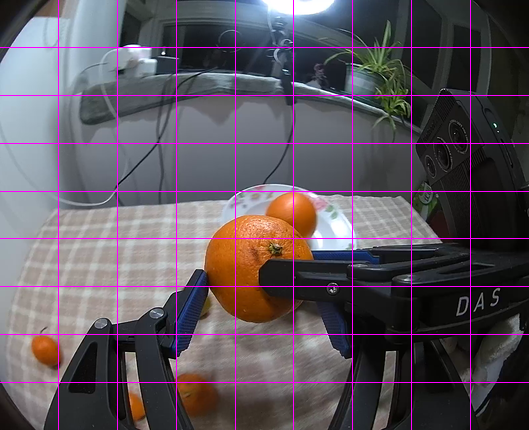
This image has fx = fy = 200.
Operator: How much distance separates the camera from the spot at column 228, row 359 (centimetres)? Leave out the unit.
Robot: 15.0
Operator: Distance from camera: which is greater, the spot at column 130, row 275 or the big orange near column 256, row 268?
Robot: spot at column 130, row 275
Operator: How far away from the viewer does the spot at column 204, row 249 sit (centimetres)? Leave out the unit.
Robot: 24.4
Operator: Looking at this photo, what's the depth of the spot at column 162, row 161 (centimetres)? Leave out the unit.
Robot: 40.1
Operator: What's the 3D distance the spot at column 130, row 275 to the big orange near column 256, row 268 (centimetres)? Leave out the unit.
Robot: 17.6
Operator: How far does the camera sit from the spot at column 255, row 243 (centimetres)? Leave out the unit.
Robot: 11.1
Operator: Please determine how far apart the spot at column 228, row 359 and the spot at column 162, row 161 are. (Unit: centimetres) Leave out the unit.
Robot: 40.4
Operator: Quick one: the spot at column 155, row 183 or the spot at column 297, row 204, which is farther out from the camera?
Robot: spot at column 155, row 183
